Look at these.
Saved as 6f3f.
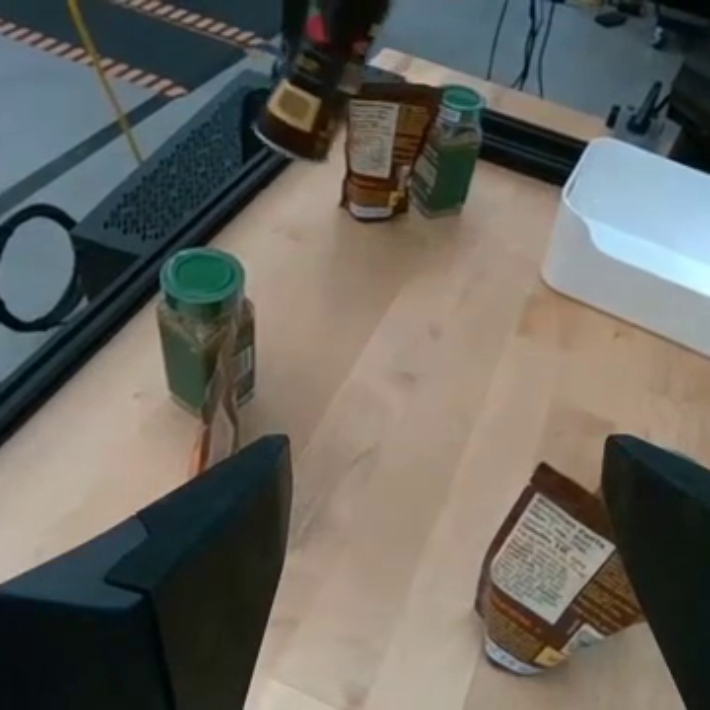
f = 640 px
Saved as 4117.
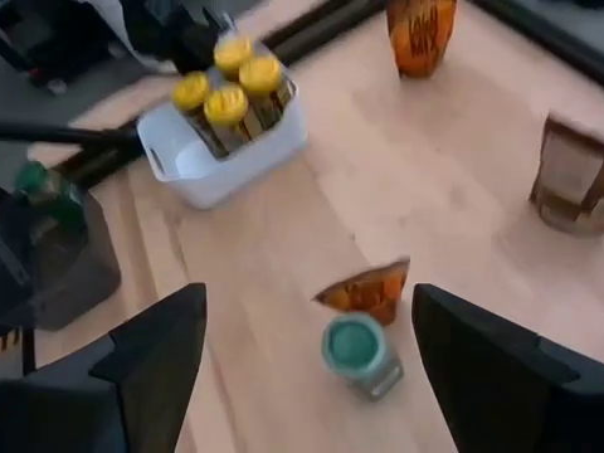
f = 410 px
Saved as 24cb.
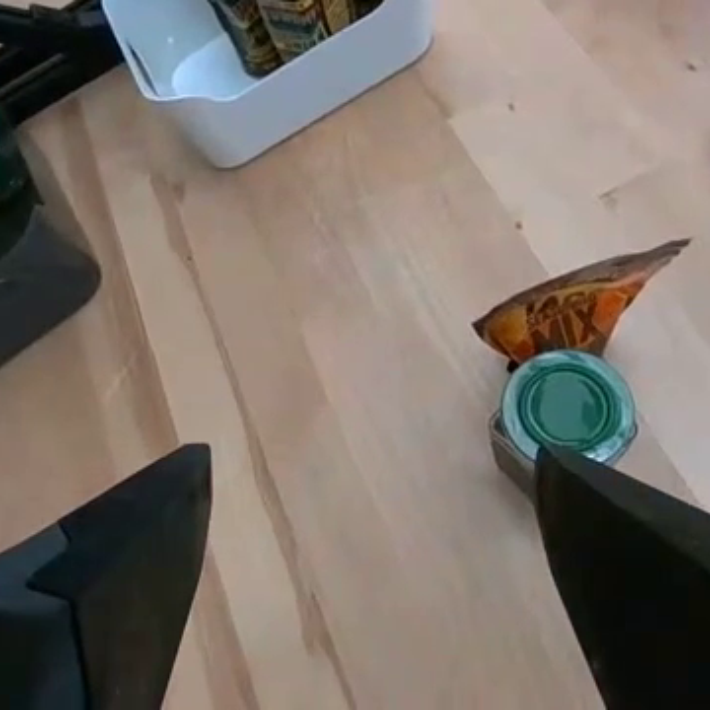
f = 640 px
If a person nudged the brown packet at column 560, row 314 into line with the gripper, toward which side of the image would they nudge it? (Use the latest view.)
Left
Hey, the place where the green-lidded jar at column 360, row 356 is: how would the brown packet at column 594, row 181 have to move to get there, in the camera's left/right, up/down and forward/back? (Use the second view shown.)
18.4 centimetres left, 12.3 centimetres down, 2.8 centimetres back
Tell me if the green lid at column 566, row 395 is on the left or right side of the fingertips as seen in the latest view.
Right
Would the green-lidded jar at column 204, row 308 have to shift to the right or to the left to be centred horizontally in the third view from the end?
Right
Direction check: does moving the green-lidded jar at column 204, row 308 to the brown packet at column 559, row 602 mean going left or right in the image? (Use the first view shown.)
Right
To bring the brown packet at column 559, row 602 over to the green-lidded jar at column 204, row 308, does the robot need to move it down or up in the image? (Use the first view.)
Up
